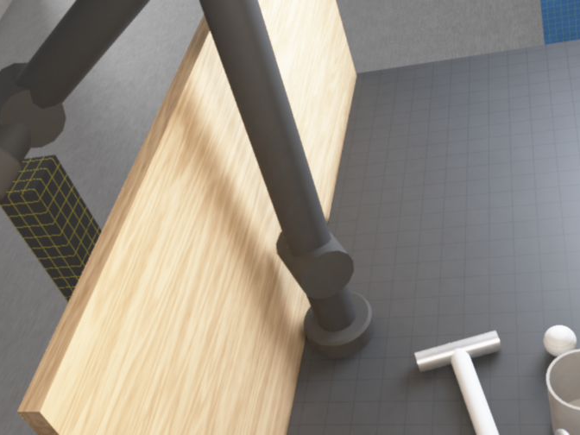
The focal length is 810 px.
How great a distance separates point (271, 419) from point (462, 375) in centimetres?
25.2

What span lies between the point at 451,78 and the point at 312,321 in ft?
2.102

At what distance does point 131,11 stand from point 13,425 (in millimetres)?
1874

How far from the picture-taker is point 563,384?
0.962 metres

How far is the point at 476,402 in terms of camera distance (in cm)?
100.0

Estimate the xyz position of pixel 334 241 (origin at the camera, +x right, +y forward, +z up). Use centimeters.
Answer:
(5.8, 105.4, -3.1)

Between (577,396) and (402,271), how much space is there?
0.331 m

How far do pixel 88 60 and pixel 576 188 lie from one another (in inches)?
30.26

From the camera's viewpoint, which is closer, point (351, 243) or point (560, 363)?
point (560, 363)

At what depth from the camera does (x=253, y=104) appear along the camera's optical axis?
0.883 metres

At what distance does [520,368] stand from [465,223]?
0.935 ft

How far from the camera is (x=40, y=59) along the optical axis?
898 mm

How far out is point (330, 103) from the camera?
1.464 metres

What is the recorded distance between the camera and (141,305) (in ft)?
2.458

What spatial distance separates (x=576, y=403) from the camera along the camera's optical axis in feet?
3.235

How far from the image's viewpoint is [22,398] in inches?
96.64

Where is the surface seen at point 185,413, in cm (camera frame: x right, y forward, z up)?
(-10.6, 81.4, -19.9)

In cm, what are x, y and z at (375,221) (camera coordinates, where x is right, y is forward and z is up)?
(14.1, 132.7, -0.6)

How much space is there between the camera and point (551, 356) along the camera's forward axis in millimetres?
1047
